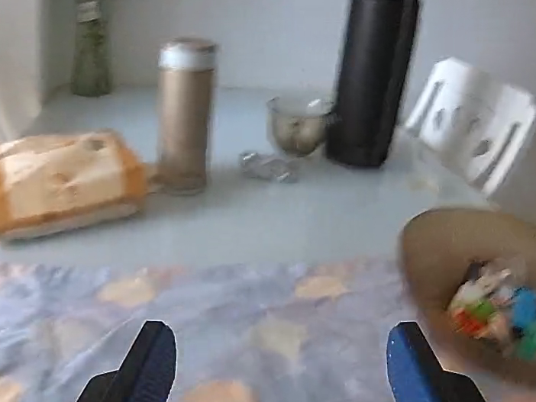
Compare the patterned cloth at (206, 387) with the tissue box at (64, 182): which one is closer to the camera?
the patterned cloth
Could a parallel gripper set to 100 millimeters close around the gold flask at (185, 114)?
yes
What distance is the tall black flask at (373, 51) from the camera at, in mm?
671 millimeters
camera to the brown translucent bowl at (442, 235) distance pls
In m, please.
0.500 meters
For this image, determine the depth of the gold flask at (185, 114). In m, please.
0.568 meters
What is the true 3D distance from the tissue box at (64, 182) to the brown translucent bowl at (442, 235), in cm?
42.2 centimeters
